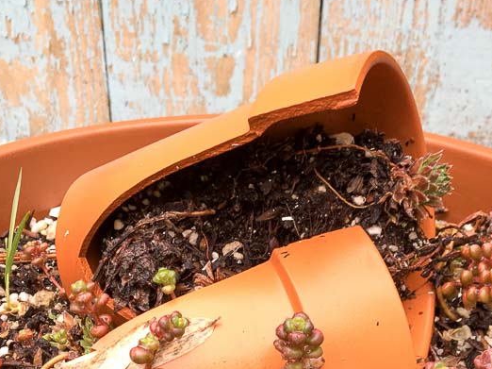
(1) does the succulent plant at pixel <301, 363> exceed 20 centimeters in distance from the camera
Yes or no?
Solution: Yes
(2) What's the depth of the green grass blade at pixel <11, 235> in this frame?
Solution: Approx. 33.5 centimeters
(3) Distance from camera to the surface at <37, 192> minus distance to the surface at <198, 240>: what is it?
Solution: Approx. 6.4 centimeters
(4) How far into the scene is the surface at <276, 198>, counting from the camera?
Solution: Approx. 32.0 centimeters
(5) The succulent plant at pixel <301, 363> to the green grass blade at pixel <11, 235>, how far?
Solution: Approx. 11.7 centimeters
